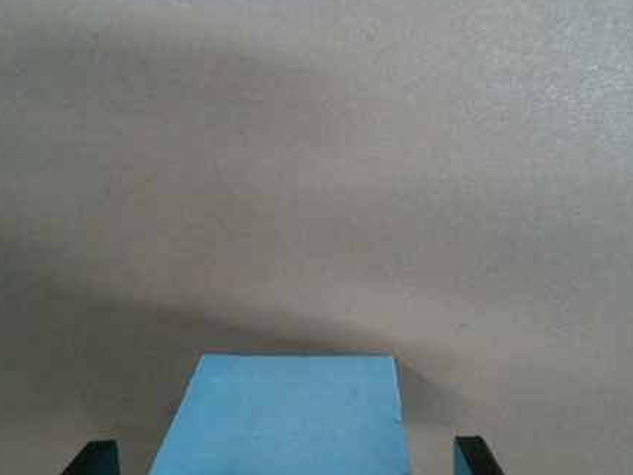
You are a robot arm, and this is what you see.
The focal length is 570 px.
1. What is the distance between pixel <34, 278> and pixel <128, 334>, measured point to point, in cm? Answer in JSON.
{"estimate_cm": 3.3}
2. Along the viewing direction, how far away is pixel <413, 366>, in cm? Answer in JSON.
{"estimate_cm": 17.8}
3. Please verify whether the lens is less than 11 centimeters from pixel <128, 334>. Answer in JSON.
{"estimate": false}
